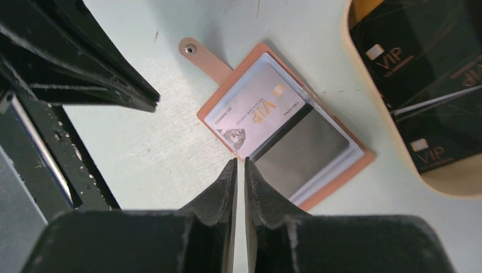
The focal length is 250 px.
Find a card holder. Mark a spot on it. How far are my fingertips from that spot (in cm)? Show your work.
Where the fingertips would meet: pixel (240, 164), depth ≈ 14.9 cm
Card holder: pixel (265, 115), depth ≈ 24.5 cm
Ahead = object depth - fingertip depth = 24.5 - 14.9 = 9.6 cm
Right of the fingertips ≈ 2.4 cm
Down from the fingertips ≈ -3.8 cm
Distance = √(ahead² + right² + down²) = √(9.6² + 2.4² + (-3.8)²) = 10.6 cm
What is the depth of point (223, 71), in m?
0.253
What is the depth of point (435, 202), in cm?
23.4
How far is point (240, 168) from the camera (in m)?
0.275
